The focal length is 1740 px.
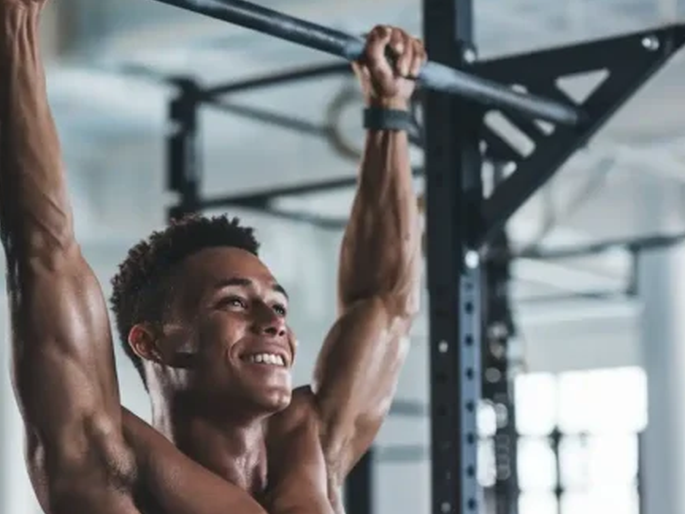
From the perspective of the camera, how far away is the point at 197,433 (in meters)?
2.73

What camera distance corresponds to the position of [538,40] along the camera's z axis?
7127 mm

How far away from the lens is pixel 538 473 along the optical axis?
13.8 meters

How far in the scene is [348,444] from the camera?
3014 millimetres

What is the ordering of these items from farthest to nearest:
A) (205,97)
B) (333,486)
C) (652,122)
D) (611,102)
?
(652,122)
(205,97)
(611,102)
(333,486)

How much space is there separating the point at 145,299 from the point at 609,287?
29.2 ft

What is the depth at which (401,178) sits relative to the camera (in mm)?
3215

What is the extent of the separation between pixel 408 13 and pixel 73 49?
1181 mm

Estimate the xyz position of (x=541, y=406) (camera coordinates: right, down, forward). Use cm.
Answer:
(165, 124, 1447)

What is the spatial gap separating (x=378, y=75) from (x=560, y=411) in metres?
11.4

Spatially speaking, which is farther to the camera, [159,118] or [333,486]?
[159,118]

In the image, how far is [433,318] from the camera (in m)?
3.39

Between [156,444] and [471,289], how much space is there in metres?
1.00

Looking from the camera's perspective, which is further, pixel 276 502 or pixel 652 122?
pixel 652 122

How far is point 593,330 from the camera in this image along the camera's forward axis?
1404 centimetres

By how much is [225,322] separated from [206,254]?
142 millimetres

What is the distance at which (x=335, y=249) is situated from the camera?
29.9ft

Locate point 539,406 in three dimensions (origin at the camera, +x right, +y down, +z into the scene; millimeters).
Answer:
(1637, 1244, 14495)

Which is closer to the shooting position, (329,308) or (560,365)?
(329,308)

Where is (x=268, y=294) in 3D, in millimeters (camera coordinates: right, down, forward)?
(-117, 59, 2765)

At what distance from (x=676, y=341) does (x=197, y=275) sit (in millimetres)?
6788

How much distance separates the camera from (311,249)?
8.96 m

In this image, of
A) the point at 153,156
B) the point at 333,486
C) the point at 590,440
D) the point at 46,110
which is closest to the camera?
the point at 46,110
